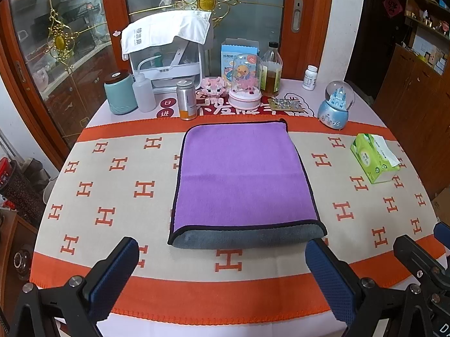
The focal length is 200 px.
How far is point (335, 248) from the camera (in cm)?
33.3
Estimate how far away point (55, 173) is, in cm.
114.9
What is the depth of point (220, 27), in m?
0.607
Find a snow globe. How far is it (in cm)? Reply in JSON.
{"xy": [333, 112], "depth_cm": 50.1}
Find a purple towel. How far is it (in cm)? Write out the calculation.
Location: (243, 184)
Edges: (176, 188), (308, 182)
Size in the image = sqrt((308 - 176)^2 + (188 - 182)^2) = 132 px
Real size: about 29.1 cm
Distance = focal length * real size / size in the image = 200 * 29.1 / 132 = 44.1 cm
